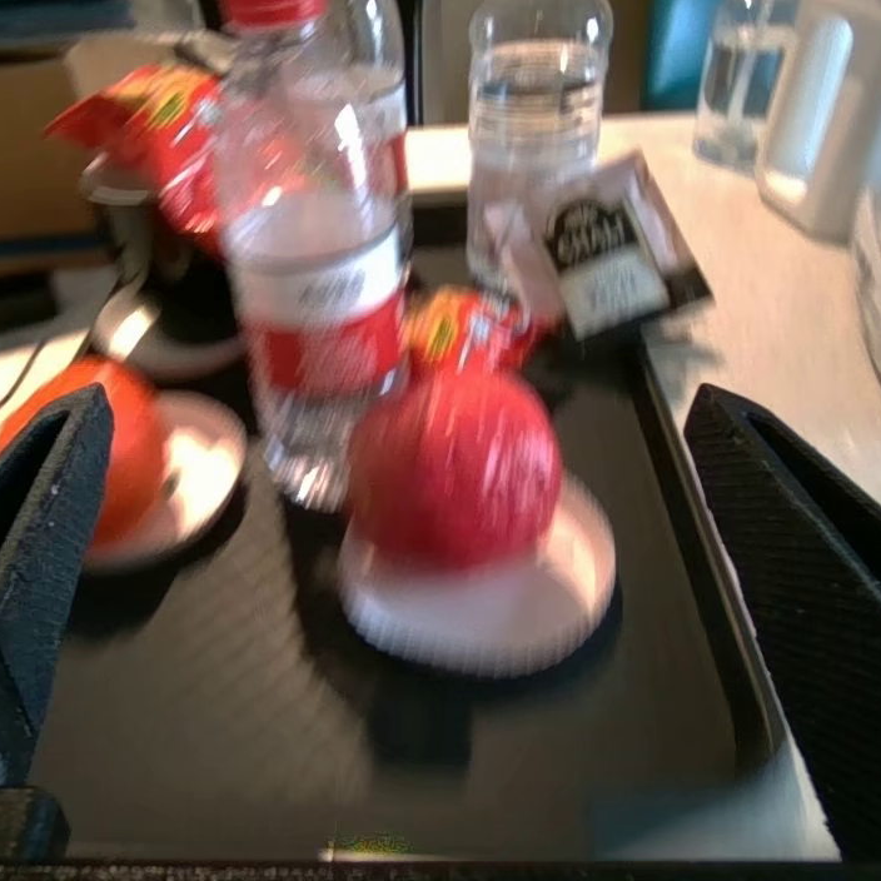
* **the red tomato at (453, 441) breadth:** 8 cm
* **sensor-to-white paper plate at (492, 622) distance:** 32 cm
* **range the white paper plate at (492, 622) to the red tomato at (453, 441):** 8 cm
